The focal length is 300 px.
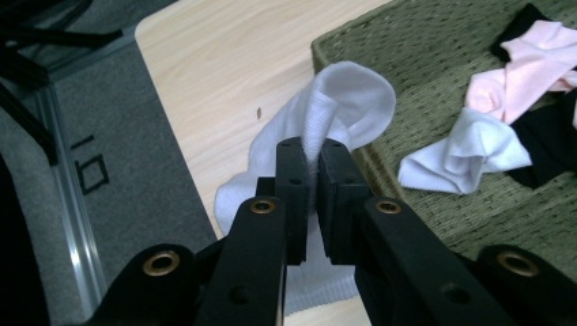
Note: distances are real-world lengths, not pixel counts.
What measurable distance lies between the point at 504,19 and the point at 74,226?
1.313m

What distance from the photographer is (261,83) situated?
387 mm

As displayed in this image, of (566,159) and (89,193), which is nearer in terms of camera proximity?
(566,159)

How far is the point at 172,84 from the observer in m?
0.404

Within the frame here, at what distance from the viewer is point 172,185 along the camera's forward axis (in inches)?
41.02

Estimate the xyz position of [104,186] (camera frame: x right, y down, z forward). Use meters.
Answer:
(-0.676, 0.086, 1.075)

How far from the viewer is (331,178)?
3.42 inches

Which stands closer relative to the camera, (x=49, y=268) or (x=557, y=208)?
(x=557, y=208)

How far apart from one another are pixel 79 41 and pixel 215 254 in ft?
4.692

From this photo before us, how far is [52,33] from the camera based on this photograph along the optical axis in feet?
3.554

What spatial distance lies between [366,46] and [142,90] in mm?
1079

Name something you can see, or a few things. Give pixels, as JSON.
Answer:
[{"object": "white sock", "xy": [354, 95]}]

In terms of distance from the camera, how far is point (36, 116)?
3.878ft

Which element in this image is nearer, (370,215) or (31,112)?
(370,215)

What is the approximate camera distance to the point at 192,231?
996 millimetres

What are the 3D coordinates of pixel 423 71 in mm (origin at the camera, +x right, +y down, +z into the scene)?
(165, -112, 358)

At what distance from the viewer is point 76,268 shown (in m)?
1.020

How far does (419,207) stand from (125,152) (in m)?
1.077
